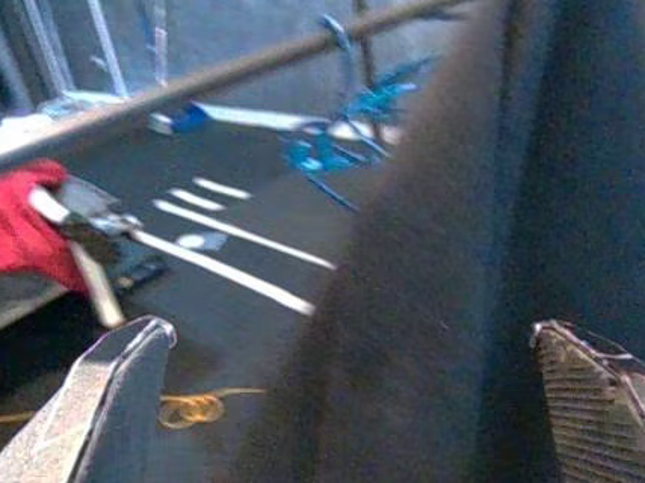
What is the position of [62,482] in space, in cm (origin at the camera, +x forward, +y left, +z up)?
(6.8, 3.0, -2.7)

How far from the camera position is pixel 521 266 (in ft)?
0.362

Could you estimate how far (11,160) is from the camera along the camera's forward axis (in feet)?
1.168

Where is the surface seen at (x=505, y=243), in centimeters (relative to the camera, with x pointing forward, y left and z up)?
(11.0, -3.2, 0.0)

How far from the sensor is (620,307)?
0.112 m

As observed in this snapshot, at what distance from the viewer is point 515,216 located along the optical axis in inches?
4.41

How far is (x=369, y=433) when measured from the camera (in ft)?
0.352

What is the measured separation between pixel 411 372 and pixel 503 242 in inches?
1.13

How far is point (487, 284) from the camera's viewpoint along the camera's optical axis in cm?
11.1

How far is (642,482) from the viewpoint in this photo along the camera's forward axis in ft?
0.247

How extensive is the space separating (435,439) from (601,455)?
0.027 meters

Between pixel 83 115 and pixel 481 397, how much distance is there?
13.58 inches

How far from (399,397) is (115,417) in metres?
0.051

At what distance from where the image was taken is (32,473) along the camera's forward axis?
0.224 ft

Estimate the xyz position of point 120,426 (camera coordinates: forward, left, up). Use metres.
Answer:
(0.081, 0.027, -0.025)

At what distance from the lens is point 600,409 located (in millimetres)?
86
